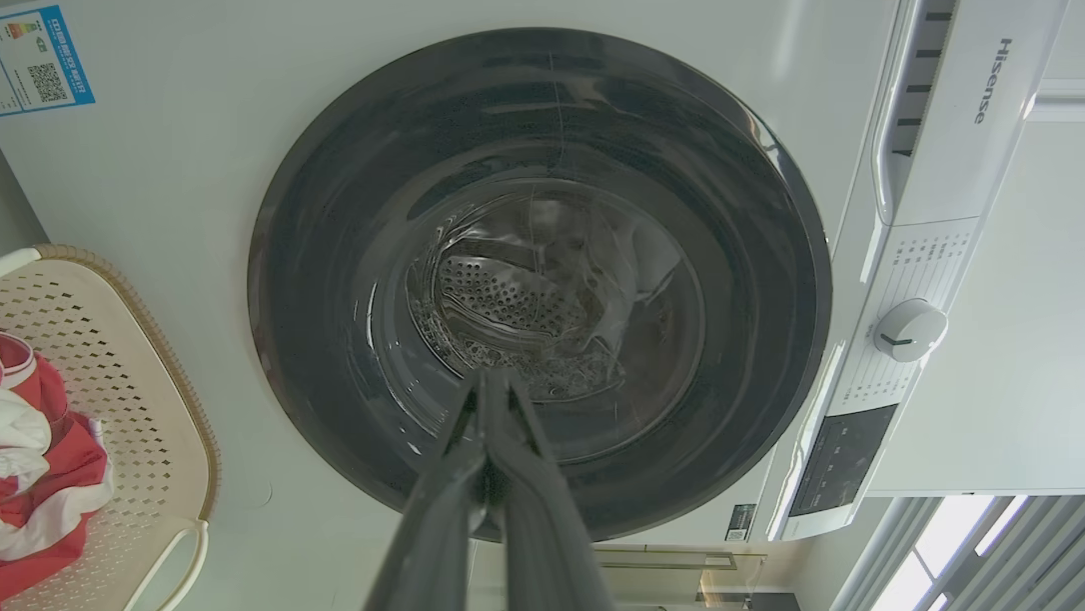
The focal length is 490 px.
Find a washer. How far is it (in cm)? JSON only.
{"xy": [172, 185], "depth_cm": 38.2}
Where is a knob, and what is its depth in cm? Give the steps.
Pixel: (909, 328)
Edge pixels: (891, 357), (928, 302)
Size in pixels = √((928 - 891)² + (357 - 302)²) = 66 px
Actual size ≈ 5.2 cm
Depth = focal length · actual size / size in pixels = 490 · 5.2 / 66 = 38.6 cm
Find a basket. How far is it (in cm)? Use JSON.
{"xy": [144, 384], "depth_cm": 43.1}
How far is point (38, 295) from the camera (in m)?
0.357
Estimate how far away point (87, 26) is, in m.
0.327
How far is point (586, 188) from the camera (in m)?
0.371
